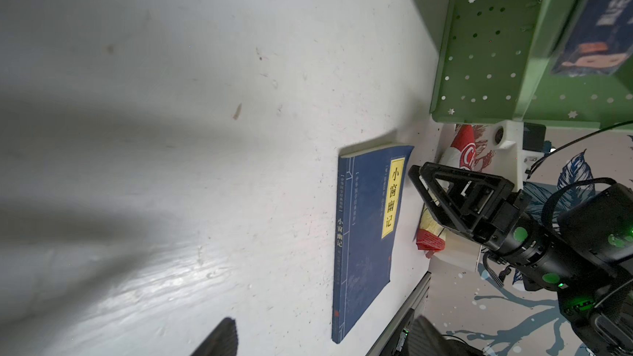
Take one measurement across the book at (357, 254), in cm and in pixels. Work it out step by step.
Physical size ≈ 19.2 cm
Opposite edges: (343, 338), (377, 146)
Size in the image = √((377 − 343)² + (338 − 146)²) = 195 px
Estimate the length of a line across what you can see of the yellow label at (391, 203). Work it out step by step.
Physical size ≈ 9.0 cm
Opposite edges: (387, 234), (398, 158)
Size in the image = √((398 − 387)² + (234 − 158)²) = 77 px
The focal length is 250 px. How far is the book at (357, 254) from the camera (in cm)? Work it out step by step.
Distance from the camera = focal length × physical size ÷ size in the image = 250 × 19.2 ÷ 195 = 24.6 cm
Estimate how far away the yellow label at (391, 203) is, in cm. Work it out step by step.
Distance from the camera = focal length × physical size ÷ size in the image = 250 × 9.0 ÷ 77 = 29.2 cm
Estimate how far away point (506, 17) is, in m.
0.350
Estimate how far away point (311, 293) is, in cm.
21.2
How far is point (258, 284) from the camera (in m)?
0.157
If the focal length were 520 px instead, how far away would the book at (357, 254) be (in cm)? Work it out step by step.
Distance from the camera = focal length × physical size ÷ size in the image = 520 × 19.2 ÷ 195 = 51.2 cm
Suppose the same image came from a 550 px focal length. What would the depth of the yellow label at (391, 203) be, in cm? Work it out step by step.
Distance from the camera = focal length × physical size ÷ size in the image = 550 × 9.0 ÷ 77 = 64.3 cm
